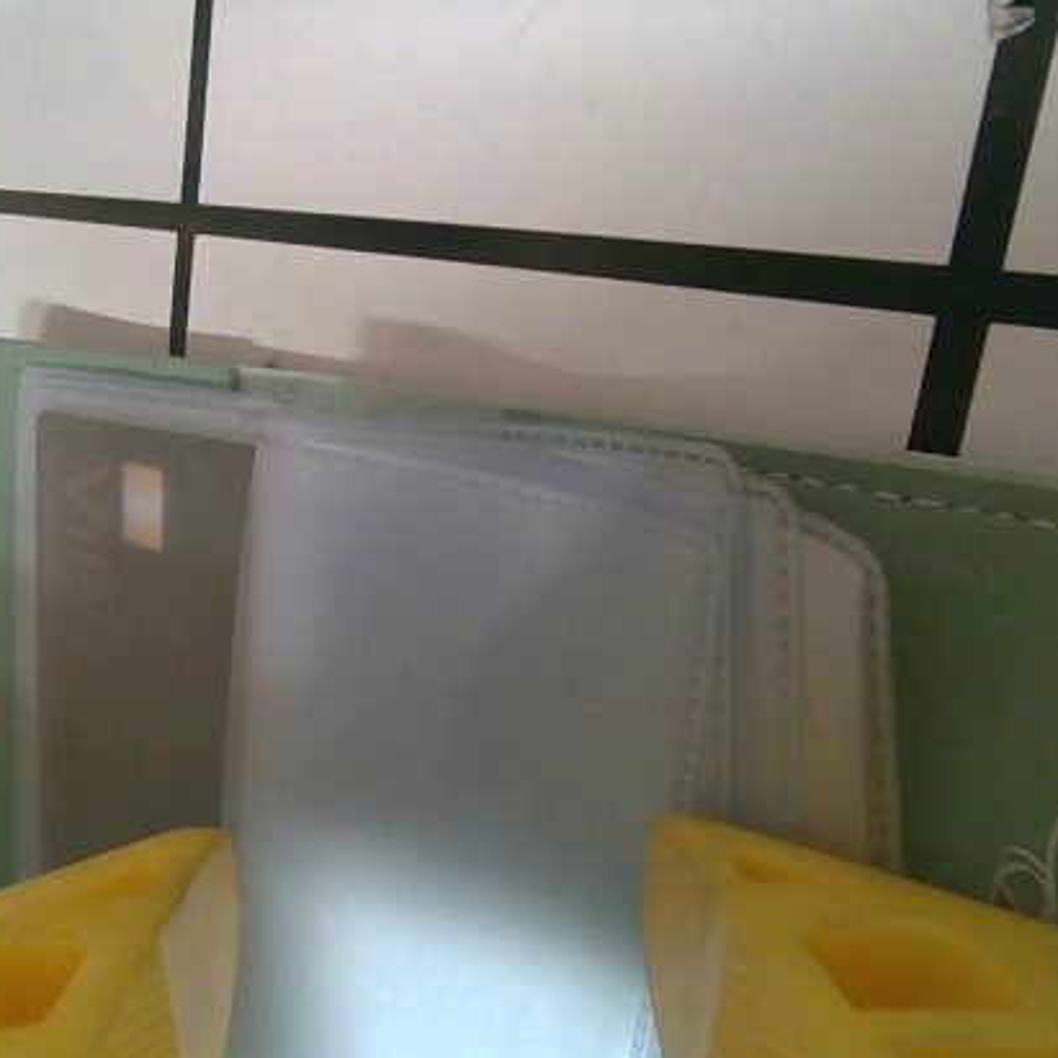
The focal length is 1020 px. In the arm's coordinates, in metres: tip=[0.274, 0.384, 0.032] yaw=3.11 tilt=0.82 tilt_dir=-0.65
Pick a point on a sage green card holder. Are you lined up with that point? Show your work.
Sage green card holder: at (1043, 593)
Where the gripper would land if lowered vertically: (517, 840)
Offset right in the picture ≈ 0.045 m
Offset up in the picture ≈ 0.026 m
Picture right, in the arm's axes = (cos(yaw), sin(yaw)) = (cos(3.11), sin(3.11)) = (-1.000, 0.032)
Picture up, in the arm's axes = (-sin(yaw), cos(yaw)) = (-0.032, -1.000)
Move = offset right · picture right + offset up · picture up = 0.045 · (-1.000, 0.032) + 0.026 · (-0.032, -1.000) = (-0.046, -0.025) m
New position = tip + move = (0.274, 0.384) + (-0.046, -0.025) = (0.228, 0.359) m
Distance to move = √((-0.046)² + (-0.025)²) = 0.052 m
Lined up (within 0.02 m)? 0.052 ≥ 0.02, so no
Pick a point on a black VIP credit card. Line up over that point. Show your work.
Black VIP credit card: at (140, 505)
Where the gripper would land if lowered vertically: (517, 840)
Offset right in the picture ≈ -0.068 m
Offset up in the picture ≈ 0.033 m
Picture right, in the arm's axes = (cos(yaw), sin(yaw)) = (cos(3.11), sin(3.11)) = (-1.000, 0.032)
Picture up, in the arm's axes = (-sin(yaw), cos(yaw)) = (-0.032, -1.000)
Move = offset right · picture right + offset up · picture up = -0.068 · (-1.000, 0.032) + 0.033 · (-0.032, -1.000) = (0.067, -0.035) m
New position = tip + move = (0.274, 0.384) + (0.067, -0.035) = (0.341, 0.349) m
Distance to move = √(0.067² + (-0.035)²) = 0.076 m
Already lined up (within 0.02 m)? 0.076 ≥ 0.02, so no
